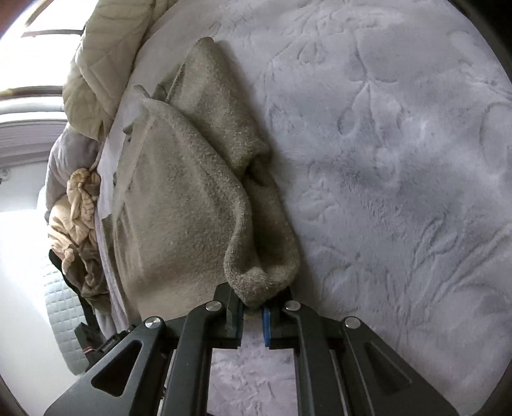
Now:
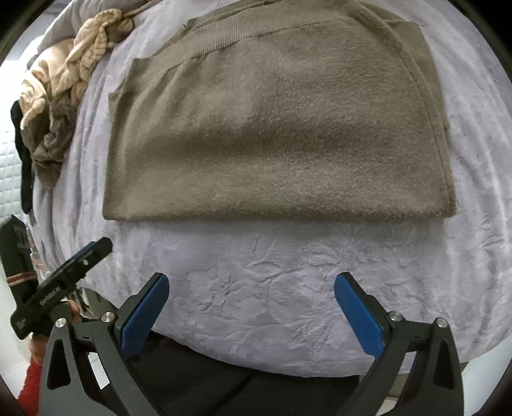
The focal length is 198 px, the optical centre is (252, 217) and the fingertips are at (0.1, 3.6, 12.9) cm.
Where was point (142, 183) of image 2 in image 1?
[140, 310]
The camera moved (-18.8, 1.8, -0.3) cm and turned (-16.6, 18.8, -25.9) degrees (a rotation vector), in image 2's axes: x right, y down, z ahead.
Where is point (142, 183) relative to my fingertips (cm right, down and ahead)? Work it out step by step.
In image 1: (140, 310)
Lens distortion: too large to triangulate
Depth ≈ 22.1 cm
Right of the camera ≈ -14.0 cm
Down from the camera ≈ -4.3 cm
Offset = (right, down, depth) − fingertips = (-14.0, -4.3, 22.1) − (0.1, 3.6, 12.9) = (-14.1, -7.9, 9.2) cm
Would the fingertips close on that exact spot? no
